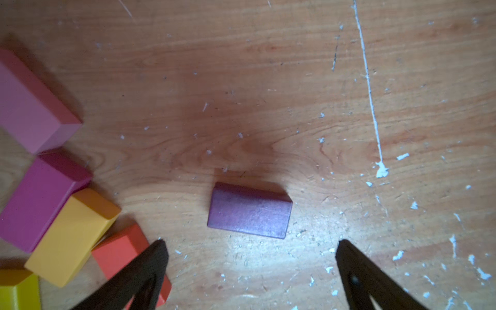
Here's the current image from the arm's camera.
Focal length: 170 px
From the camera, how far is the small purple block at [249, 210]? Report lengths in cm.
about 12.6 cm

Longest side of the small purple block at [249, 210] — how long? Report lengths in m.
about 0.059 m

